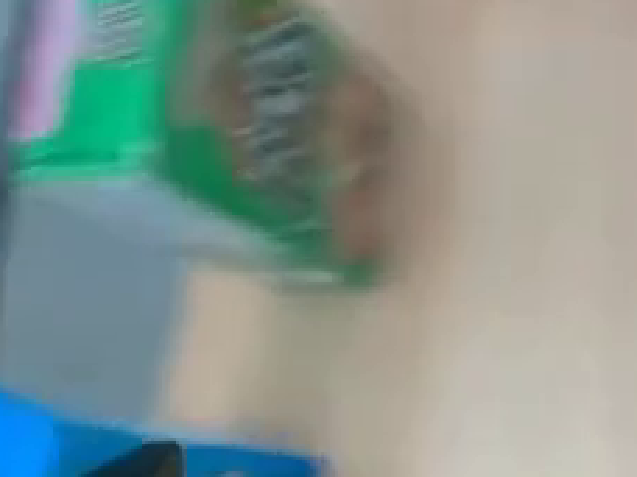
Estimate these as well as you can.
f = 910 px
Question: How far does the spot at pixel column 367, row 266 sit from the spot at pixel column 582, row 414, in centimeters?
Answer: 8.6 cm.

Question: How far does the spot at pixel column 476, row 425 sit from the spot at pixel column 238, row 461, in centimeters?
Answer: 7.6 cm.

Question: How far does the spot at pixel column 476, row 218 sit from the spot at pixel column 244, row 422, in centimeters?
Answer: 11.0 cm.

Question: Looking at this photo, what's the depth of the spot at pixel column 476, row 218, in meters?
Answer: 0.301 m.

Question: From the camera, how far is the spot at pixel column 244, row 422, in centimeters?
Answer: 32.5 cm.

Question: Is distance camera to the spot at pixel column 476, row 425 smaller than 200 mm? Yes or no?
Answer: No.

